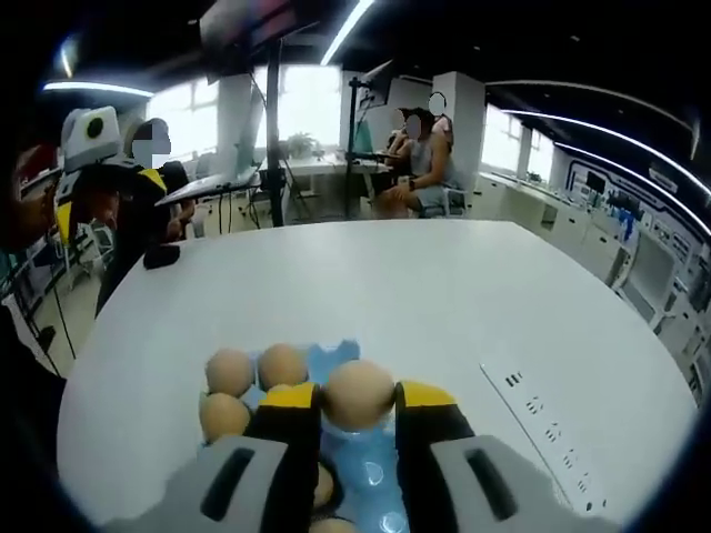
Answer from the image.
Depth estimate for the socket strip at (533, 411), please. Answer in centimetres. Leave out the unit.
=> 16.0
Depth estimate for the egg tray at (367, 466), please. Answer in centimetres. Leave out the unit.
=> 11.9
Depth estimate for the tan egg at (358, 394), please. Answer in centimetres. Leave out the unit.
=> 9.9
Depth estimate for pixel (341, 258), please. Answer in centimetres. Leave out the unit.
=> 41.6
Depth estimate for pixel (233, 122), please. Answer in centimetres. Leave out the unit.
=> 308.0
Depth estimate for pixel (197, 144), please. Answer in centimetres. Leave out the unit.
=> 300.6
